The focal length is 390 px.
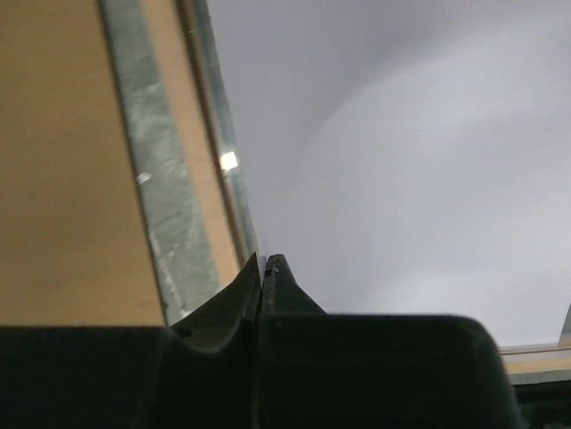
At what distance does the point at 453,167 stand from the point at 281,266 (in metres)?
0.158

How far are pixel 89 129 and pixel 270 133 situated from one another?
4.12 inches

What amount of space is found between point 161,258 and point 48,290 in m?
0.095

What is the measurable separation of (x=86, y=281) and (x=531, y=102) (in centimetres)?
31.4

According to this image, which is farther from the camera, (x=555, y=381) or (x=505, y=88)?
(x=555, y=381)

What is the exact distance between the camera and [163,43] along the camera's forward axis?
181mm

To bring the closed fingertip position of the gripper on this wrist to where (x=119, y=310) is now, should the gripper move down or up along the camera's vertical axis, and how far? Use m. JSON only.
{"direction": "down", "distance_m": 0.057}

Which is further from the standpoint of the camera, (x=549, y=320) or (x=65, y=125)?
(x=549, y=320)

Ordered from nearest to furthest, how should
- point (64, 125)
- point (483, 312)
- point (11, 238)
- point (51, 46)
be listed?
point (51, 46) < point (64, 125) < point (11, 238) < point (483, 312)

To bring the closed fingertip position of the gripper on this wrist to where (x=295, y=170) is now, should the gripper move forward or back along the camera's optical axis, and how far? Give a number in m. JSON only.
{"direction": "forward", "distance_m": 0.087}

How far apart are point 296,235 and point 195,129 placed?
0.099m

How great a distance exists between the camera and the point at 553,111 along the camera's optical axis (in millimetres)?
218

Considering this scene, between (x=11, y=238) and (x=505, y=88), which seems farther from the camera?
(x=11, y=238)

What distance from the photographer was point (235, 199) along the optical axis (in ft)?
0.816

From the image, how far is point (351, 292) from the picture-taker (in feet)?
0.946

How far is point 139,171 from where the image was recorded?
0.239 meters

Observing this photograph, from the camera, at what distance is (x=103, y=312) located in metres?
0.302

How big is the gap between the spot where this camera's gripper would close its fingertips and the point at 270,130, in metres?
0.099

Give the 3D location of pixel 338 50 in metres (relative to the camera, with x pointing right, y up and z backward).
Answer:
(0.028, 0.085, -0.201)

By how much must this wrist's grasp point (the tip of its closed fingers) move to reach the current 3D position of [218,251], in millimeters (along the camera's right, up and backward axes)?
(-37, -6, -97)

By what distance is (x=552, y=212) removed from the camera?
254mm

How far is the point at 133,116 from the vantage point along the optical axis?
0.721ft

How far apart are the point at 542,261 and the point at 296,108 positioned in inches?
8.27

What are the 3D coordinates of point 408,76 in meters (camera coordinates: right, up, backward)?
(0.066, 0.074, -0.208)

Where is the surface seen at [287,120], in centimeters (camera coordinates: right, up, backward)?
(0.1, 5.3, -22.0)

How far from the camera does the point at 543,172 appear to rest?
239 mm

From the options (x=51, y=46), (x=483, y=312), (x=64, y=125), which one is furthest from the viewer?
(x=483, y=312)
